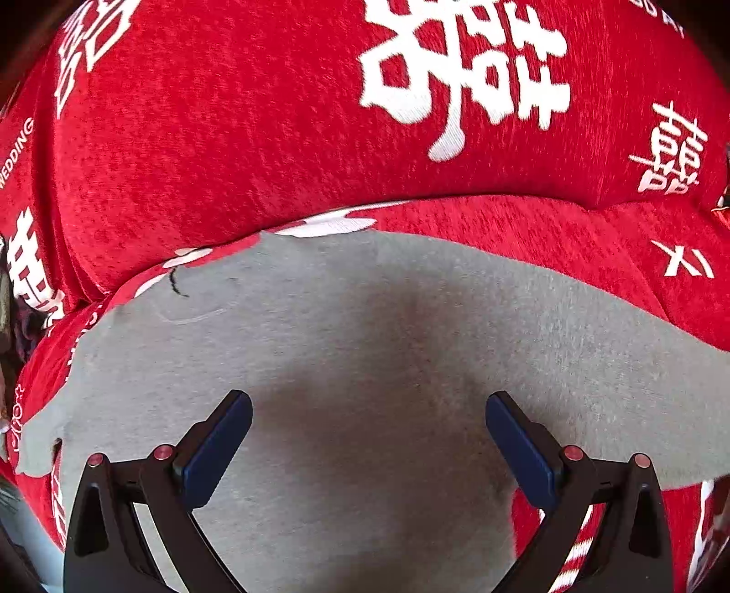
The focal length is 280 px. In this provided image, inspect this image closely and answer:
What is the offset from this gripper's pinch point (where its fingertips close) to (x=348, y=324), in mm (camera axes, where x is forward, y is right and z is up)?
(41, -12, 27)

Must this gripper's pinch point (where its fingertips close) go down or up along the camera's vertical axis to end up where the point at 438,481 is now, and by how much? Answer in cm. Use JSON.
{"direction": "down", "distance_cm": 4.2}

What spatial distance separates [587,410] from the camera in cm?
11.0

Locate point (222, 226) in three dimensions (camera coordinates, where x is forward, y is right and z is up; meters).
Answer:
(0.257, -0.153, 0.088)

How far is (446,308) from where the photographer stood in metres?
0.165

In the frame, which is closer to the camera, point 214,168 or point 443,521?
point 443,521

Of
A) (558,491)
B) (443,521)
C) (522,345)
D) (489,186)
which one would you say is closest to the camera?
(558,491)

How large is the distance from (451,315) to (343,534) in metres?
0.132

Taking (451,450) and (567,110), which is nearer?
(451,450)

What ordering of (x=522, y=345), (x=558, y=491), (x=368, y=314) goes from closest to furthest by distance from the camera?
(x=558, y=491), (x=522, y=345), (x=368, y=314)

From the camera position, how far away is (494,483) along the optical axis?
0.101m

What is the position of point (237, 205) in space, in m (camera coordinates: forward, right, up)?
(0.233, -0.125, 0.101)

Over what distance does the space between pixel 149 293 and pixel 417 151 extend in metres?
0.315

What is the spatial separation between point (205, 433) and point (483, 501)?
116 millimetres

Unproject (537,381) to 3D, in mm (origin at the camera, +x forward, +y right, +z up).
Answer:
(126, 89, -36)

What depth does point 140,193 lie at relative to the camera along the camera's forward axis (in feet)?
0.645

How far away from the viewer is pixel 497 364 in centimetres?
13.7

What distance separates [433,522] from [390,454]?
40 millimetres

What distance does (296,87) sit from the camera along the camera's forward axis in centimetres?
15.4

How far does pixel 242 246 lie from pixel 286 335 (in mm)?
147

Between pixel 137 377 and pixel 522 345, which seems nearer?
pixel 522 345

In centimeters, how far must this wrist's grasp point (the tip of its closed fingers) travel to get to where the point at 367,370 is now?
2.0

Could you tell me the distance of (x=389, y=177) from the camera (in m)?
0.225

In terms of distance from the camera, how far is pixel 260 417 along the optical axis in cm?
14.4

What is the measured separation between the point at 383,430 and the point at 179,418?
13.9 centimetres

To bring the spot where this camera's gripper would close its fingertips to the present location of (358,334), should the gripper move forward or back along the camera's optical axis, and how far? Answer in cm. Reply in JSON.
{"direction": "forward", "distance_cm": 3.5}

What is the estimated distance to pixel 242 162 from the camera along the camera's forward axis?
196 mm
